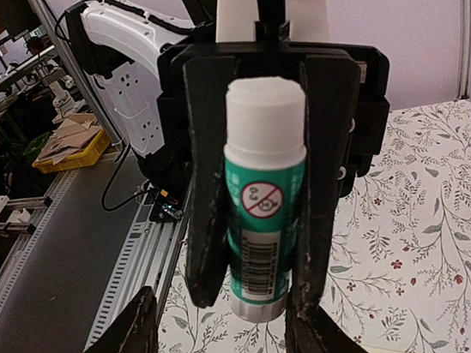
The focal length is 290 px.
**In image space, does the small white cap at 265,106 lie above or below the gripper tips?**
The small white cap at 265,106 appears above the gripper tips in the photo.

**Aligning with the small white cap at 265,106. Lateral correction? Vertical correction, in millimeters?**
You'd go 8 millimetres to the right and 70 millimetres up.

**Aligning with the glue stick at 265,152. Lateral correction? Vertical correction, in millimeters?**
You'd go 9 millimetres to the right and 61 millimetres up.

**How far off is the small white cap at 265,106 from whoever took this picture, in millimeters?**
Approximately 58 millimetres.

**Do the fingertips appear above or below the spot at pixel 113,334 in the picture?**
In the picture, the fingertips are above the spot at pixel 113,334.

